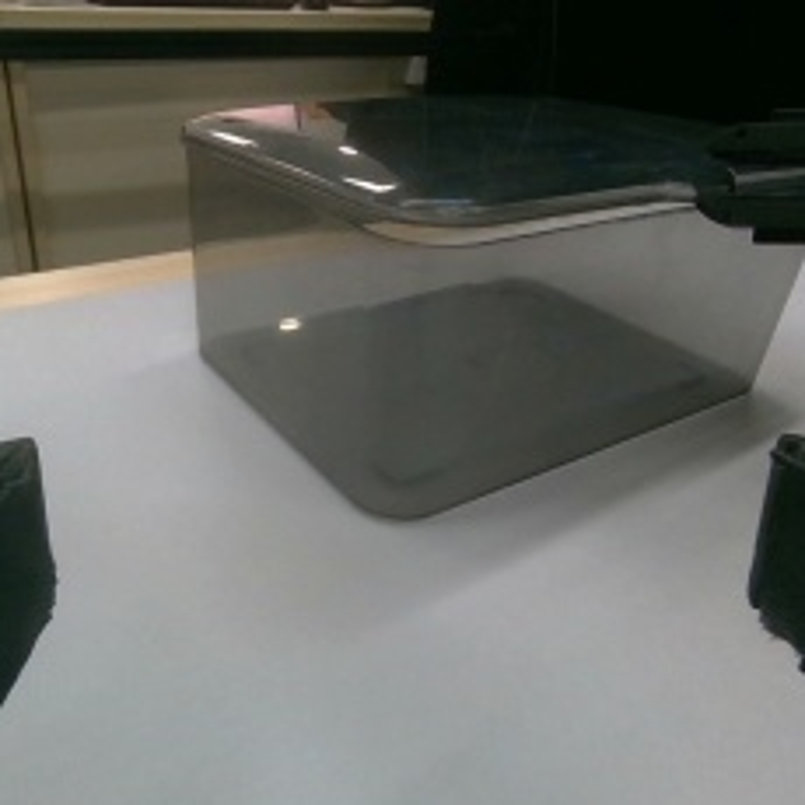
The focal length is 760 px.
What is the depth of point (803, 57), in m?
1.11
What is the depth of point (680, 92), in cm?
129.7
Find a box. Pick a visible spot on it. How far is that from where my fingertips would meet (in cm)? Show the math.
Where the fingertips would meet: at (388, 470), depth ~ 11.4 cm
Box: at (484, 306), depth ~ 22.7 cm
Ahead = object depth - fingertip depth = 22.7 - 11.4 = 11.3 cm
Right of the fingertips ~ 3.9 cm
Down from the fingertips ~ -4.2 cm
Total distance = sqrt(ahead**2 + right**2 + down**2) = sqrt(11.3**2 + 3.9**2 + (-4.2)**2) = 12.7 cm
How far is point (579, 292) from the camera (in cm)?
24.7
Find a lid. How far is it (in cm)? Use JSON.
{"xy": [453, 162], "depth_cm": 26.2}
